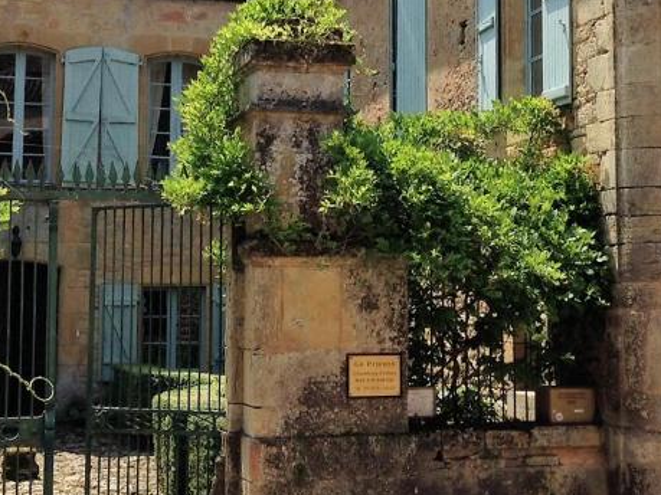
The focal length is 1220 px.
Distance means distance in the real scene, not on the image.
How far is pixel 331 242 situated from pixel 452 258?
743 mm

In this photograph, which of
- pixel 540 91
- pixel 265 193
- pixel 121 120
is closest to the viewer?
pixel 265 193

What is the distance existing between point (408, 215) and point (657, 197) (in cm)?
166

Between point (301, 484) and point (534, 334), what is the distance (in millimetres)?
1798

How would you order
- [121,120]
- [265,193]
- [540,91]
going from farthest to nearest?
1. [121,120]
2. [540,91]
3. [265,193]

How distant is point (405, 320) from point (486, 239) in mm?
693

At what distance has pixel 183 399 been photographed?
8722mm

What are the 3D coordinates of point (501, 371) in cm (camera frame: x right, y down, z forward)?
(107, 77, 770)

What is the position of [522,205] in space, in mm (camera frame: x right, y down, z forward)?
(1234, -274, 7841)

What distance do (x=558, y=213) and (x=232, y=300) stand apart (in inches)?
85.8

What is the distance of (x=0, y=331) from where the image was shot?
1185 cm

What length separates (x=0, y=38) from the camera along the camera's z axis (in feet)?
49.9

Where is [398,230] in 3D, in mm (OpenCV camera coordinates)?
(398, -99, 7184)

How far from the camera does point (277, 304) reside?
6924 mm

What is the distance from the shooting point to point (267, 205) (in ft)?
22.6

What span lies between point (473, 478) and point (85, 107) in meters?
9.15

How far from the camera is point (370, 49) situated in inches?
545

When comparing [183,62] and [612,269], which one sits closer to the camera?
[612,269]

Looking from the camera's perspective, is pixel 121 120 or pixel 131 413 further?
pixel 121 120

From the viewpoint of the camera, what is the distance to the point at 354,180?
6948mm

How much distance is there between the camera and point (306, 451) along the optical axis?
22.7 ft

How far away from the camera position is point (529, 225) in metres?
7.70
